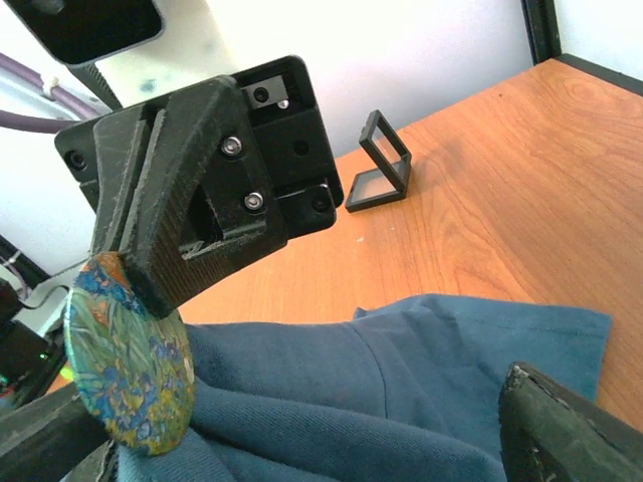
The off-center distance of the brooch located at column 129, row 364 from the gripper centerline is 0.038m to the left.
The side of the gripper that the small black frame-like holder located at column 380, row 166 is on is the right.
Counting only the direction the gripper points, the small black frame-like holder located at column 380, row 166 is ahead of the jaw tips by 0.315m.
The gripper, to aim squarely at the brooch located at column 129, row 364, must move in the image up.
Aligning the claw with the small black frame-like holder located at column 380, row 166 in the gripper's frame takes 0.053m to the right and 0.045m down.
